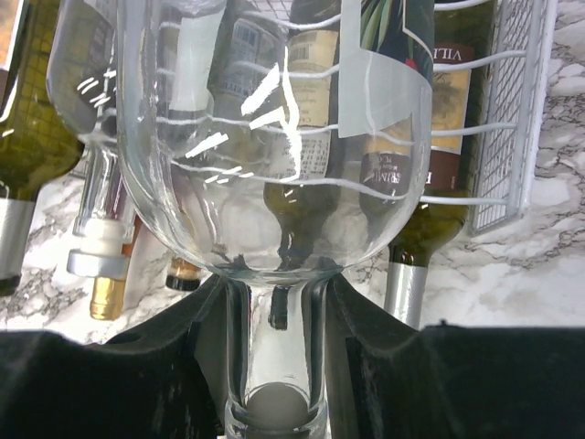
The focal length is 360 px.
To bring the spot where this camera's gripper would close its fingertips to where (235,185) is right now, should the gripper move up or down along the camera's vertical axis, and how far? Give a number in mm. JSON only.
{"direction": "up", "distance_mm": 29}

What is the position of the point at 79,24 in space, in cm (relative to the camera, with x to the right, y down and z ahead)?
(-12.6, -11.6, 20.7)

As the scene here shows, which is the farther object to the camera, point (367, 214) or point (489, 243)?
point (489, 243)

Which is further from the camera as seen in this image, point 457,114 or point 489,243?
point 489,243

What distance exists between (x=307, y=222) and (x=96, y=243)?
0.166 meters

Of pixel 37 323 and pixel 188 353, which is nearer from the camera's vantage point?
pixel 188 353

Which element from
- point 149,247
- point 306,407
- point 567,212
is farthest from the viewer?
point 149,247

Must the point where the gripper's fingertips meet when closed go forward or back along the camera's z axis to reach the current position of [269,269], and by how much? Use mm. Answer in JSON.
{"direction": "back", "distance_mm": 51}

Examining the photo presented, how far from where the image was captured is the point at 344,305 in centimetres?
9.4

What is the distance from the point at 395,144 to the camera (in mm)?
98

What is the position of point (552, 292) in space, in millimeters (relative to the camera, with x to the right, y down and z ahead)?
(203, 55, 280)

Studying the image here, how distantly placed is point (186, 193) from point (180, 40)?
0.118 ft

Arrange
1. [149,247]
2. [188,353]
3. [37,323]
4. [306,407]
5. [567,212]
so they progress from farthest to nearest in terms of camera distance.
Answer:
[37,323], [149,247], [567,212], [306,407], [188,353]

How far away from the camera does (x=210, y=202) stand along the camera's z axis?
0.090 m

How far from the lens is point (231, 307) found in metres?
0.113

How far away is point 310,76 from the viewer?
0.278 feet

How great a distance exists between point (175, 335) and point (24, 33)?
0.254 metres

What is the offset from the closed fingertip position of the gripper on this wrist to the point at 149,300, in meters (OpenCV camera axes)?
(-0.150, 0.064, 0.231)

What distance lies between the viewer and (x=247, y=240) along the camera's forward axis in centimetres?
9.4

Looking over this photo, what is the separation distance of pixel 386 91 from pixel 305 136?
0.026m

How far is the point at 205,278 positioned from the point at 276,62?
0.856ft

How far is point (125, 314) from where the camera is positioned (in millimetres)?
386

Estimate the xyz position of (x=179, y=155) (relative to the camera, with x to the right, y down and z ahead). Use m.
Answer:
(-0.028, -0.016, 0.087)

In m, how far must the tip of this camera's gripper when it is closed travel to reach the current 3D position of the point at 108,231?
0.122

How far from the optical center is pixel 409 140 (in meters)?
0.101

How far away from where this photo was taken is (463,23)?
0.815ft

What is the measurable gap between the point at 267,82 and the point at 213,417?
0.279 feet
